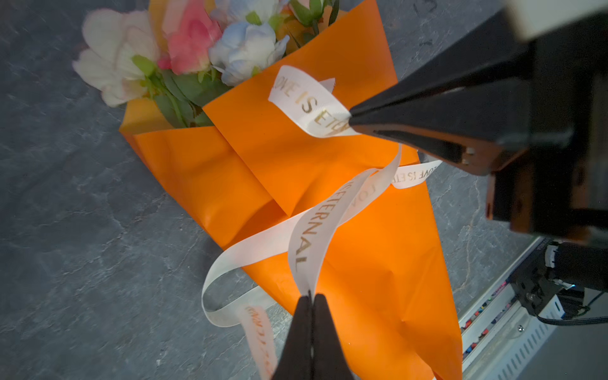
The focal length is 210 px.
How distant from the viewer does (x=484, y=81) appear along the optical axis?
84 mm

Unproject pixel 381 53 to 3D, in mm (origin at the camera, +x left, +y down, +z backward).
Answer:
(-89, -148, -256)

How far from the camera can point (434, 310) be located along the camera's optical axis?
0.26m

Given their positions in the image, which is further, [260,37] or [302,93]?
[260,37]

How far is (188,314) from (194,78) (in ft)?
0.79

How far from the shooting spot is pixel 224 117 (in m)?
0.20

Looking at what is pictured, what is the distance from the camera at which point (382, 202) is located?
255 mm

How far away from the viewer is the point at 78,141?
22.3 centimetres

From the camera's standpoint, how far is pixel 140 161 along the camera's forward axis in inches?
9.25

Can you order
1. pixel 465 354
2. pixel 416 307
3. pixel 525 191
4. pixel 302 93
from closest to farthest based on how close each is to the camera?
pixel 525 191 → pixel 302 93 → pixel 416 307 → pixel 465 354

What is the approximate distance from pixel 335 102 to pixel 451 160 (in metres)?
0.07

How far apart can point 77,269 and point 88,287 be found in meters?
0.02

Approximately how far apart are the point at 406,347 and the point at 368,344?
47mm

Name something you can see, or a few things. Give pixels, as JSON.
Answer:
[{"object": "white ribbon", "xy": [306, 243]}]

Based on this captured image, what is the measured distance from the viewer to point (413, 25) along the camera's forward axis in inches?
13.36

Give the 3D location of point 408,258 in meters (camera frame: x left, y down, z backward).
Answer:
(-0.123, 0.081, -0.260)

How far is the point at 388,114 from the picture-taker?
0.11 m

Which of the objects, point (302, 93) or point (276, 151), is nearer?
point (302, 93)
